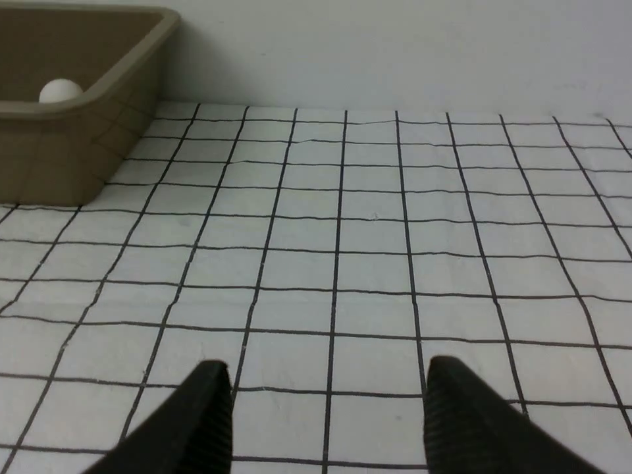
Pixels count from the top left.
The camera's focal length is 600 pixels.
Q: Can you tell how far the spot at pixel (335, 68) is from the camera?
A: About 56.7 centimetres from the camera.
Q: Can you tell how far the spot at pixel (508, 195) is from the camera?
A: About 45.4 centimetres from the camera.
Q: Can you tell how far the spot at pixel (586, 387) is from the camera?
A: About 30.5 centimetres from the camera.
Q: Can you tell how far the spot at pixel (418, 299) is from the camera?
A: About 35.9 centimetres from the camera.
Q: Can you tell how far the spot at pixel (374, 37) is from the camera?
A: About 54.7 centimetres from the camera.
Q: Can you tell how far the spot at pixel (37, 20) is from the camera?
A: About 54.9 centimetres from the camera.
